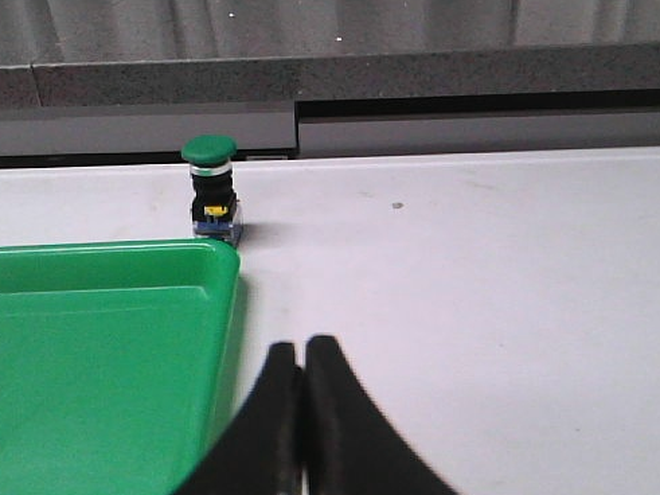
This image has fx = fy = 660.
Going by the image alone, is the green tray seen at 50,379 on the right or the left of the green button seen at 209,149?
left
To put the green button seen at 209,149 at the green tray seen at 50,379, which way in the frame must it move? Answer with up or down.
down
